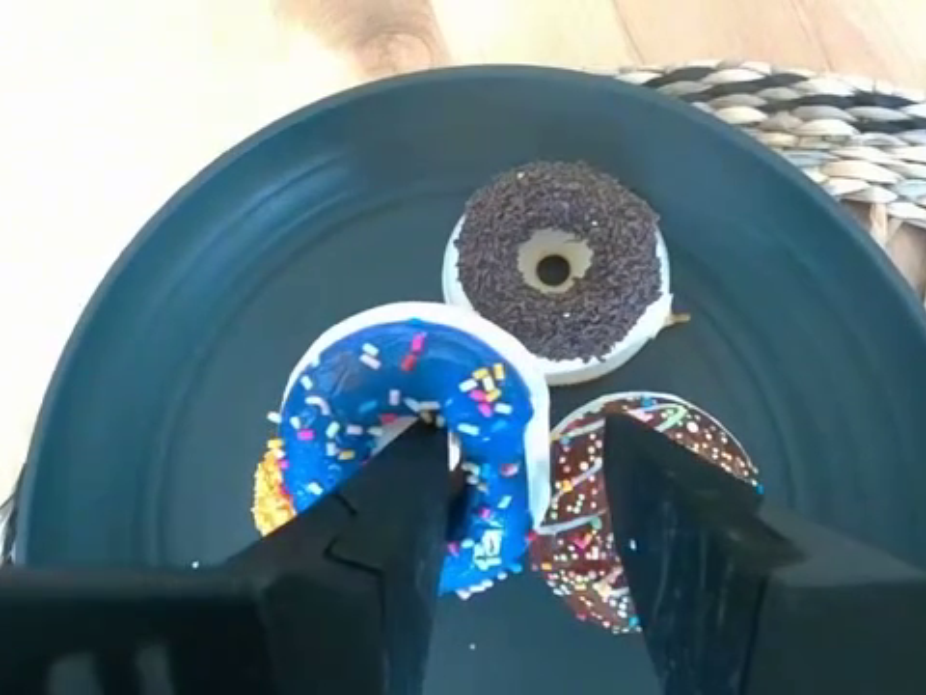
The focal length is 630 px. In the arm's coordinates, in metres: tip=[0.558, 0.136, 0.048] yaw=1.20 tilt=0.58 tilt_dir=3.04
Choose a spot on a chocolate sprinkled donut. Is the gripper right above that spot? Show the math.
Chocolate sprinkled donut: at (583, 549)
Spot straight below the gripper: (534, 450)
Gap right in the image ≈ 0.008 m
Gap up in the image ≈ -0.018 m
Image right, in the arm's axes = (cos(yaw), sin(yaw)) = (cos(1.20), sin(1.20)) = (0.362, 0.932)
Image up, in the arm's axes = (-sin(yaw), cos(yaw)) = (-0.932, 0.362)
Move = gap right · image right + gap up · image up = 0.008 · (0.362, 0.932) + (-0.018) · (-0.932, 0.362) = (0.020, 0.001) m
Target = tip + move = (0.558, 0.136) + (0.020, 0.001) = (0.578, 0.137) m
Length of the move = √(0.020² + 0.001²) = 0.02002 m
Lined up (within 0.02 m)? 0.02002 ≥ 0.02, so no
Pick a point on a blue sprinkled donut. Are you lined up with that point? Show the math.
Blue sprinkled donut: at (504, 435)
Spot straight below the gripper: (534, 450)
Gap right in the image ≈ -0.003 m
Gap up in the image ≈ 0.002 m
Image right, in the arm's axes = (cos(yaw), sin(yaw)) = (cos(1.20), sin(1.20)) = (0.362, 0.932)
Image up, in the arm's axes = (-sin(yaw), cos(yaw)) = (-0.932, 0.362)
Move = gap right · image right + gap up · image up = -0.003 · (0.362, 0.932) + 0.002 · (-0.932, 0.362) = (-0.003, -0.002) m
Target = tip + move = (0.558, 0.136) + (-0.003, -0.002) = (0.555, 0.134) m
Length of the move = √((-0.003)² + (-0.002)²) = 0.004 m
Lined up (within 0.02 m)? 0.004 < 0.02, so yes
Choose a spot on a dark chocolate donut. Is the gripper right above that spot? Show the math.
Dark chocolate donut: at (556, 261)
Spot straight below the gripper: (534, 450)
Gap right in the image ≈ 0.003 m
Gap up in the image ≈ 0.041 m
Image right, in the arm's axes = (cos(yaw), sin(yaw)) = (cos(1.20), sin(1.20)) = (0.362, 0.932)
Image up, in the arm's axes = (-sin(yaw), cos(yaw)) = (-0.932, 0.362)
Move = gap right · image right + gap up · image up = 0.003 · (0.362, 0.932) + 0.041 · (-0.932, 0.362) = (-0.037, 0.018) m
Target = tip + move = (0.558, 0.136) + (-0.037, 0.018) = (0.521, 0.154) m
Length of the move = √((-0.037)² + 0.018²) = 0.041 m
Lined up (within 0.02 m)? 0.041 ≥ 0.02, so no
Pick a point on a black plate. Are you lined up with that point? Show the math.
Black plate: at (164, 348)
Spot straight below the gripper: (534, 450)
Gap right in the image ≈ -0.089 m
Gap up in the image ≈ 0.025 m
Image right, in the arm's axes = (cos(yaw), sin(yaw)) = (cos(1.20), sin(1.20)) = (0.362, 0.932)
Image up, in the arm's axes = (-sin(yaw), cos(yaw)) = (-0.932, 0.362)
Move = gap right · image right + gap up · image up = -0.089 · (0.362, 0.932) + 0.025 · (-0.932, 0.362) = (-0.056, -0.074) m
Target = tip + move = (0.558, 0.136) + (-0.056, -0.074) = (0.502, 0.062) m
Length of the move = √((-0.056)² + (-0.074)²) = 0.093 m
Lined up (within 0.02 m)? 0.093 ≥ 0.02, so no
